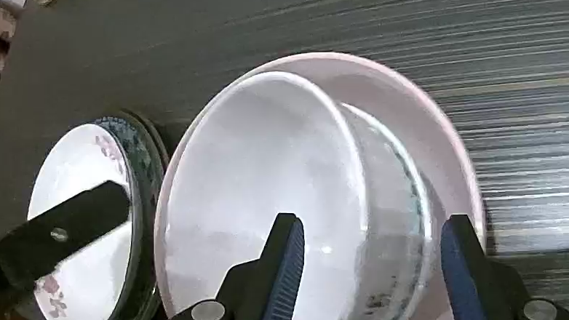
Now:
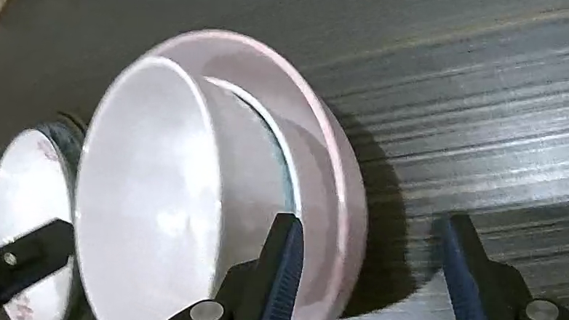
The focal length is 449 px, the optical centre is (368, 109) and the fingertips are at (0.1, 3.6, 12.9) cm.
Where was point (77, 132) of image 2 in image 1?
[144, 132]
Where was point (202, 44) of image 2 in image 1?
[321, 63]
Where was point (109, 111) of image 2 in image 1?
[207, 119]
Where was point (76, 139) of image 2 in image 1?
[142, 139]
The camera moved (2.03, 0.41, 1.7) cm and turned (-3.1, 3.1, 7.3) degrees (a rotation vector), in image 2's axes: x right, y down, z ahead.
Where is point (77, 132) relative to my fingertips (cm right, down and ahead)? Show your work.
Same point in image 1: (144, 132)
Lens distortion: too large to triangulate
Estimated depth ≈ 27.9 cm
Right of the camera ≈ -21.3 cm
Down from the camera ≈ 1.7 cm
From the fingertips = (right, down, depth) - fingertips = (-21.3, 1.7, 27.9) - (0.1, 3.6, 12.9) = (-21.4, -1.9, 15.0) cm
Between the fingers? no
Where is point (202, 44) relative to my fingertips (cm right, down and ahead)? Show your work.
Same point in image 1: (321, 63)
Lens distortion: too large to triangulate
Estimated depth ≈ 15.1 cm
Right of the camera ≈ -5.9 cm
Down from the camera ≈ -2.3 cm
From the fingertips = (right, down, depth) - fingertips = (-5.9, -2.3, 15.1) - (0.1, 3.6, 12.9) = (-6.0, -5.9, 2.2) cm
Between the fingers? no
